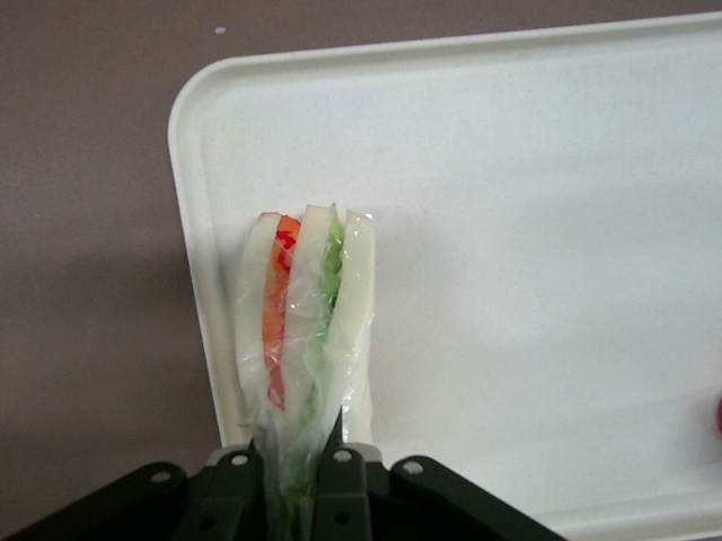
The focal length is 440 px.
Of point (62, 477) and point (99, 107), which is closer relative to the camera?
point (99, 107)

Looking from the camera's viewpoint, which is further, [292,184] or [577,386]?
[577,386]

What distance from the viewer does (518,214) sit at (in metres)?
0.22

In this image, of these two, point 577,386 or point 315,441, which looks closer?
point 315,441

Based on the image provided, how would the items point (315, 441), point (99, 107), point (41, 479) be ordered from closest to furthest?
point (315, 441) < point (99, 107) < point (41, 479)

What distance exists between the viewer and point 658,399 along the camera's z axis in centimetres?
23.5

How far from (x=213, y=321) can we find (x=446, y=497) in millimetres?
150

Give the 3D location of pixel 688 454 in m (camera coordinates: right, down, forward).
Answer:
(0.180, 0.099, 0.241)

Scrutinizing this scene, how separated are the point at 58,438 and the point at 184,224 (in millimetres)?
128

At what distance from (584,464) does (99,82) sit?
31.1cm

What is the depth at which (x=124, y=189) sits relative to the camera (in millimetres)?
205

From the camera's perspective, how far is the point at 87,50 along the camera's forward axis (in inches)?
7.72

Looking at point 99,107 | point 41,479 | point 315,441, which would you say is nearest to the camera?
point 315,441

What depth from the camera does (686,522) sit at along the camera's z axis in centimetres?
24.7

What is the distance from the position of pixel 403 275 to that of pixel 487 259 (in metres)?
0.04

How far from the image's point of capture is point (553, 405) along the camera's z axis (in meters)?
0.23

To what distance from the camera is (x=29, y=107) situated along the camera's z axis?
7.80 inches

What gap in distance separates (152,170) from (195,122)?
0.03 metres

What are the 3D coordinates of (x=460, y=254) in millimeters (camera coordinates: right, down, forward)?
(48, -11, 217)

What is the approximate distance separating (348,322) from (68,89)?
17.3 cm

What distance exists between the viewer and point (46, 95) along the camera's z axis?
0.649 ft

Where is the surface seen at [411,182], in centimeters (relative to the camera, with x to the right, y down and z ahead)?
(2.3, -4.5, 21.1)

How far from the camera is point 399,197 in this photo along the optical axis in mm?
212
